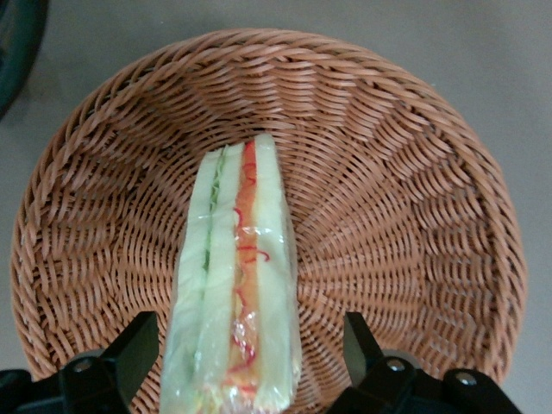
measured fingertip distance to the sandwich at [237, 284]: 3.4 cm
